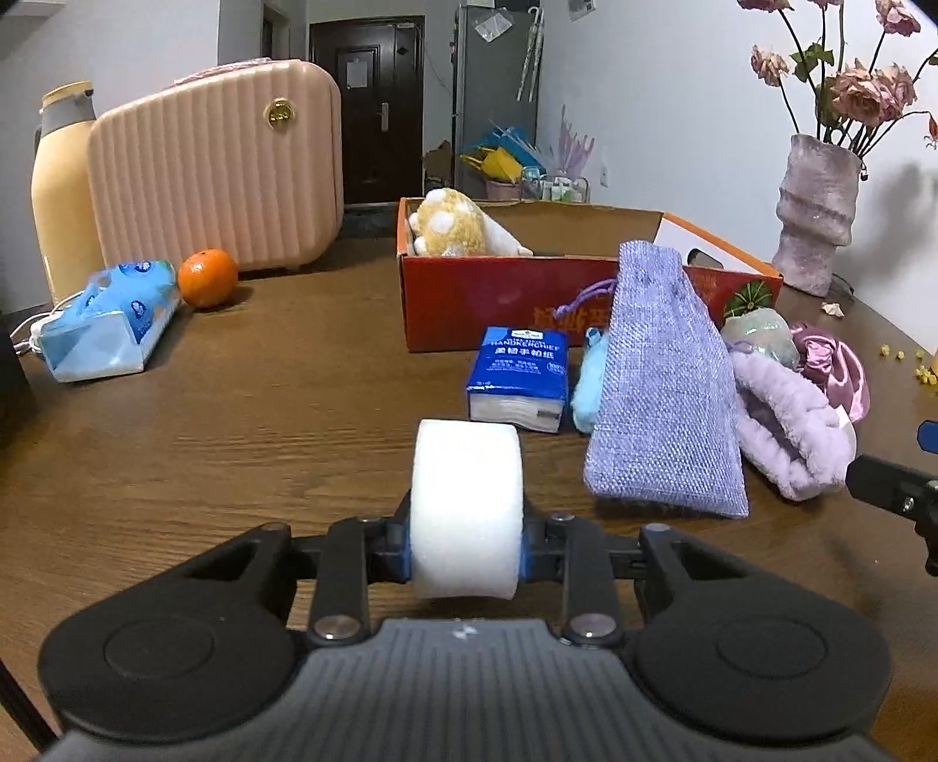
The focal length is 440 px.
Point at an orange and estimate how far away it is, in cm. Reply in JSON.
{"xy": [206, 279], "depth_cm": 35.1}
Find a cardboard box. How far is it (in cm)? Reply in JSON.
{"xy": [451, 297], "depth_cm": 28.2}
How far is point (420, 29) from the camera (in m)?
3.319
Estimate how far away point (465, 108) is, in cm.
246.0
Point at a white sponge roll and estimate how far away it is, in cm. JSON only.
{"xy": [467, 487], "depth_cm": 11.3}
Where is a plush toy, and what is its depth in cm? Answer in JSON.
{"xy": [451, 225], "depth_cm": 32.7}
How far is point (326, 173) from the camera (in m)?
0.404
